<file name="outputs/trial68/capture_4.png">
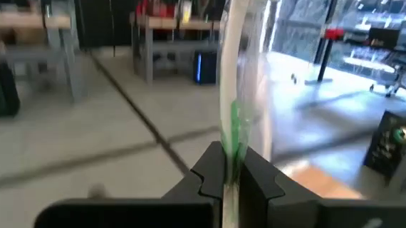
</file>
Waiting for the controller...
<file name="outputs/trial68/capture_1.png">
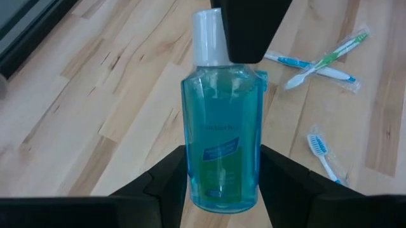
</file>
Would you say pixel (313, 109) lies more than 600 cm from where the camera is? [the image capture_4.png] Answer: no
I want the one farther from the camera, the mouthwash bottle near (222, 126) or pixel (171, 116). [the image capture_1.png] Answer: pixel (171, 116)
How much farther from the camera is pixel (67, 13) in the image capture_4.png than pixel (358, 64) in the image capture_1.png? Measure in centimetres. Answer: 201 cm
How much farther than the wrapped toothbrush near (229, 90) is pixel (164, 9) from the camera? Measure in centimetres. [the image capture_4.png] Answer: about 303 cm
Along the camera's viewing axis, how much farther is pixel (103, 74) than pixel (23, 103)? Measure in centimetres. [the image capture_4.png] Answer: about 106 cm
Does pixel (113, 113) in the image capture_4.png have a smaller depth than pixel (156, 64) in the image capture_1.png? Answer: no
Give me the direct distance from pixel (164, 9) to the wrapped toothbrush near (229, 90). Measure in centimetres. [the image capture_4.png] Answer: about 338 cm
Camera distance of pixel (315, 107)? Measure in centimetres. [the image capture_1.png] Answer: about 30 cm
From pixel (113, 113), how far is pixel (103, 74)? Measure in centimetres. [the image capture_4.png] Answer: about 133 cm
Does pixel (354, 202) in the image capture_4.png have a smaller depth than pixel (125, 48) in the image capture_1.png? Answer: yes
